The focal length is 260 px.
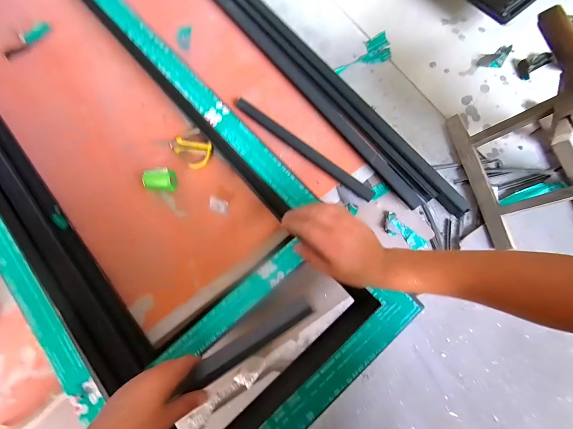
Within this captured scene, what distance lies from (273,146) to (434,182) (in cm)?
36.5

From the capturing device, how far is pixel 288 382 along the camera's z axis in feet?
1.503

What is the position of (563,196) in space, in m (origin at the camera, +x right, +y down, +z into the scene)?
(0.498, -0.033, 0.476)

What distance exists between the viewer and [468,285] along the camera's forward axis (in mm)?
282

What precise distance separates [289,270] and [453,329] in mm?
345

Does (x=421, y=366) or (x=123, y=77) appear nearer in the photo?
(x=421, y=366)

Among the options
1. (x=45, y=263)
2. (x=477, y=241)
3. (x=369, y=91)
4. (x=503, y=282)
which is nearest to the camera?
(x=503, y=282)

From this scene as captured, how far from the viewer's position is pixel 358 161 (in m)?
0.609

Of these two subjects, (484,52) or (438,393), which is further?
(484,52)

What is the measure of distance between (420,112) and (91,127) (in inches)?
32.12

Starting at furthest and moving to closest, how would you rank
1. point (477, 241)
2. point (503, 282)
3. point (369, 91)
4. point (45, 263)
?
1. point (369, 91)
2. point (477, 241)
3. point (45, 263)
4. point (503, 282)

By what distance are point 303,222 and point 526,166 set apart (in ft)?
2.041

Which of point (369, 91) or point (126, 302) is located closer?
point (126, 302)

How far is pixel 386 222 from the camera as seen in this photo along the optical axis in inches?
22.44

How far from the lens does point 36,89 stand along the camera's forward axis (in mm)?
690

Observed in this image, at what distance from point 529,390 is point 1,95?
1341mm

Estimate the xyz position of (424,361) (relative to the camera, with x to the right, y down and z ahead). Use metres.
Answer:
(0.265, 0.283, 0.508)

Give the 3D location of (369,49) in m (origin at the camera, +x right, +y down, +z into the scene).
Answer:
(0.221, -0.440, 0.707)

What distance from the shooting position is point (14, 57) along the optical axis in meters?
0.707

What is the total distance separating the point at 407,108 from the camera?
647 millimetres

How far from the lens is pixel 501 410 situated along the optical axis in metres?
0.487

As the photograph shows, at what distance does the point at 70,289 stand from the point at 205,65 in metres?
0.591

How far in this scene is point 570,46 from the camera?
37.1cm
